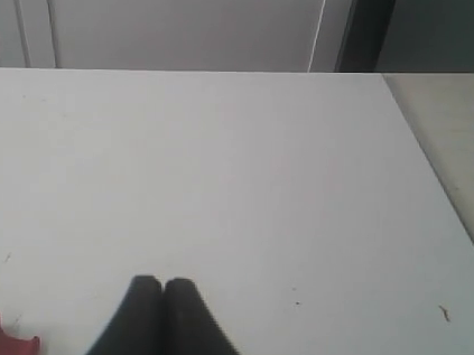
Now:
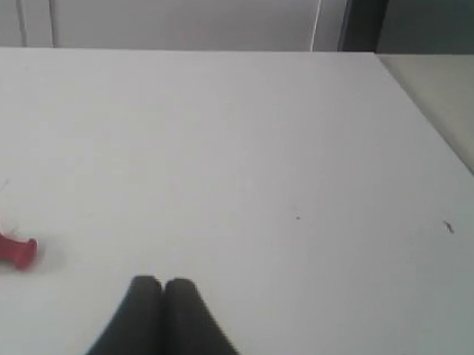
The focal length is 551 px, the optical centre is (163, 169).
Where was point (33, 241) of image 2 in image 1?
[36, 339]
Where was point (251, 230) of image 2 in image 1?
[251, 318]
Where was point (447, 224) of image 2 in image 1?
[444, 310]
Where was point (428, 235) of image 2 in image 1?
[425, 325]
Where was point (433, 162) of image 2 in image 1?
[434, 228]
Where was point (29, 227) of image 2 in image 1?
[32, 316]
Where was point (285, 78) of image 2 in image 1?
[288, 111]
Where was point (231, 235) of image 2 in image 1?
[231, 325]
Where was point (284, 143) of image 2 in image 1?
[285, 202]
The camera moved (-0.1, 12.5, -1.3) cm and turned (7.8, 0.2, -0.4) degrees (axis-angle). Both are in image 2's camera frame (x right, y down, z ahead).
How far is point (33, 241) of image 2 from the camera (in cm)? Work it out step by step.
In image 1: (36, 339)
Lens distortion: small
With the camera's turn undone = (36, 339) rotated by (-7.8, -0.2, 0.4) degrees = (26, 425)
Shift in y = 425 − 241 = 184 px
Pixels from centre = 425 − 169 = 256 px
Depth = (focal length × move down − pixels from centre × move ahead) / shift = (551 × 12.5 − 256 × (-1.3)) / 184 = (6887.5 − (-332.8)) / 184 = 7220.3 / 184 = 39.2 cm
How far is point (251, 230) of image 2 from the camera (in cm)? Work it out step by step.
In image 1: (251, 318)
Lens distortion: small
With the camera's turn undone = (251, 318) rotated by (-7.8, -0.2, 0.4) degrees = (252, 403)
Shift in y = 403 − 230 = 173 px
Pixels from centre = 403 − 169 = 234 px
Depth = (focal length × move down − pixels from centre × move ahead) / shift = (551 × 12.5 − 234 × (-1.3)) / 173 = (6887.5 − (-304.2)) / 173 = 7191.7 / 173 = 41.6 cm
